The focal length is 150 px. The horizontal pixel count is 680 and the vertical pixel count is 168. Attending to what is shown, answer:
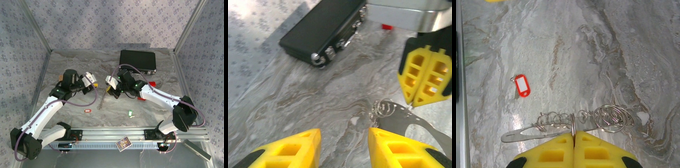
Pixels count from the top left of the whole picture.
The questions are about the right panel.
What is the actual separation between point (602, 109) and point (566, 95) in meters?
0.070

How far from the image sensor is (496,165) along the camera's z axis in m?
0.251

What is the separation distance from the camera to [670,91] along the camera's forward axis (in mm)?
254

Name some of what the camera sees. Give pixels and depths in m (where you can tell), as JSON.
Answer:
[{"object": "keyring", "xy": [603, 119]}, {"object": "red-tagged key", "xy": [521, 85], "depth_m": 0.299}]

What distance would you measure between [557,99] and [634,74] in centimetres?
14.7

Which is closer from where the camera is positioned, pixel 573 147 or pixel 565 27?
pixel 573 147

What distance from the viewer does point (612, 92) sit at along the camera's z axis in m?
0.269

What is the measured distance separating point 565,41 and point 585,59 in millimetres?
64

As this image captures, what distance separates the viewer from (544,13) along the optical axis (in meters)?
0.373

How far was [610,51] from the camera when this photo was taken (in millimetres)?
302

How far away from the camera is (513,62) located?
327 millimetres

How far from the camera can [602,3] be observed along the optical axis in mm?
358

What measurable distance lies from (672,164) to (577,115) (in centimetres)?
15.3

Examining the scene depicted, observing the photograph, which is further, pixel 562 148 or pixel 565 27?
pixel 565 27

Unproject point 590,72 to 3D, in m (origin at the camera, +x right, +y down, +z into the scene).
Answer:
(0.043, -0.022, 0.291)

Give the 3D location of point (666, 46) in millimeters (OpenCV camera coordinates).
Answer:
(190, -73, 289)

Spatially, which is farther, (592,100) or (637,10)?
(637,10)

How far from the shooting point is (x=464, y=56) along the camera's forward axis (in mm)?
356
